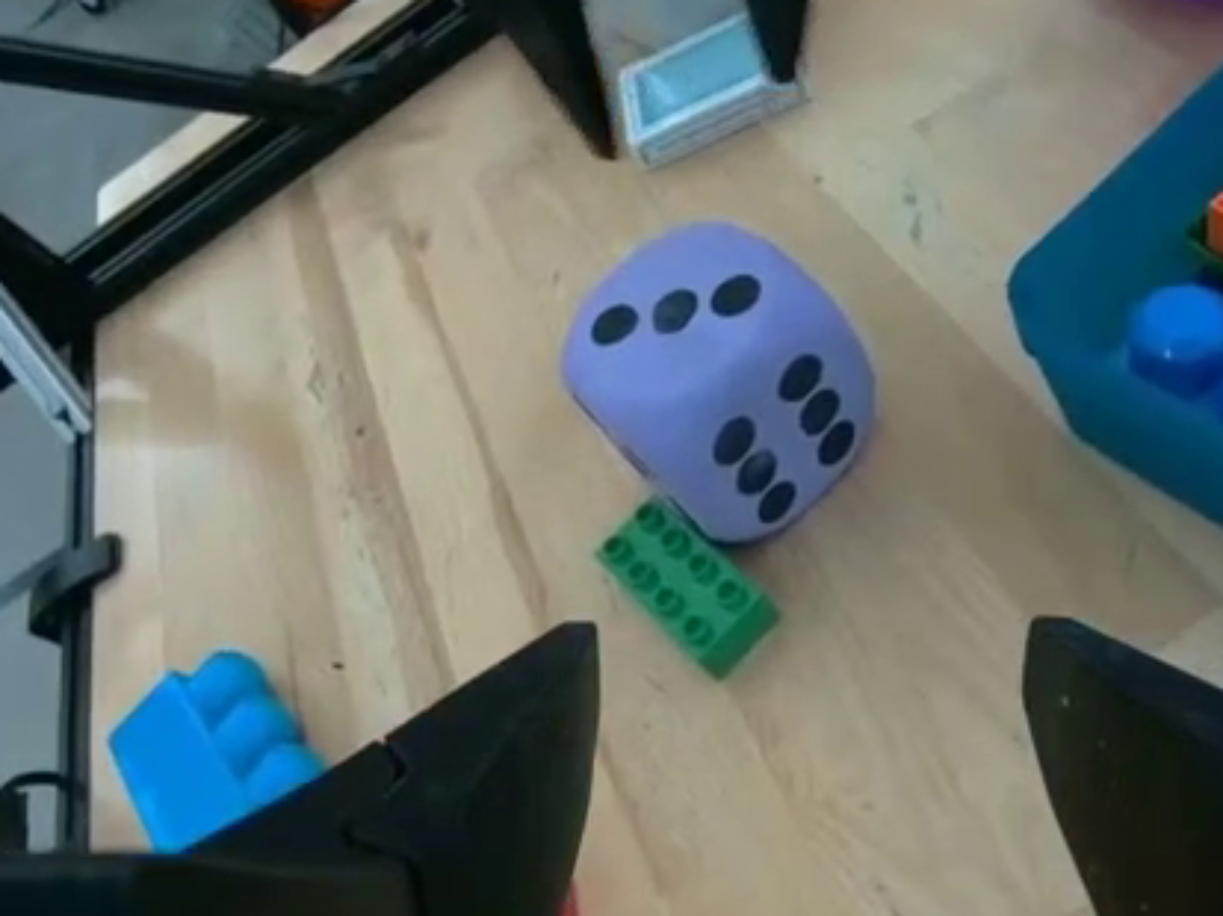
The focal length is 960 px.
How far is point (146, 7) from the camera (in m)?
3.38
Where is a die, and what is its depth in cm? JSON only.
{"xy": [719, 385], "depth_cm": 28.6}
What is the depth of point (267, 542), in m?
0.45
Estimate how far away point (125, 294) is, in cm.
63.8
